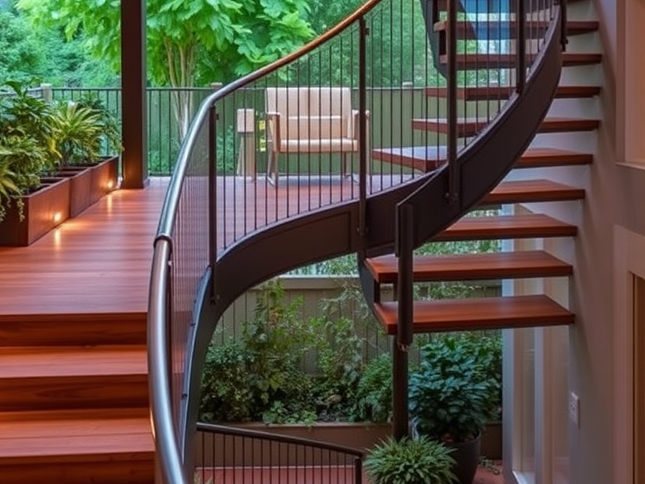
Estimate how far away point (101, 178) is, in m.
6.60
